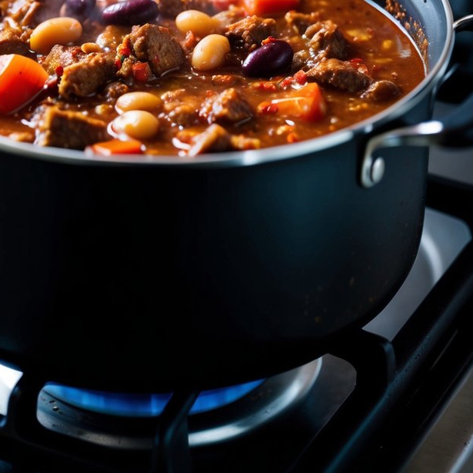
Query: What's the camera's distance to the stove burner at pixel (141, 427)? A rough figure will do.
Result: 0.63 m
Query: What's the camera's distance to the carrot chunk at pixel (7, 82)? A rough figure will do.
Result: 0.66 m
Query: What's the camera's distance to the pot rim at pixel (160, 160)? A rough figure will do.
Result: 0.54 m
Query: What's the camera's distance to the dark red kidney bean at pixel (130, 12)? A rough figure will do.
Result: 0.72 m
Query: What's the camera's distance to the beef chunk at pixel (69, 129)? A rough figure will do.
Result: 0.63 m
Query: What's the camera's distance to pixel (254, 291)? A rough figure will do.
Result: 0.57 m
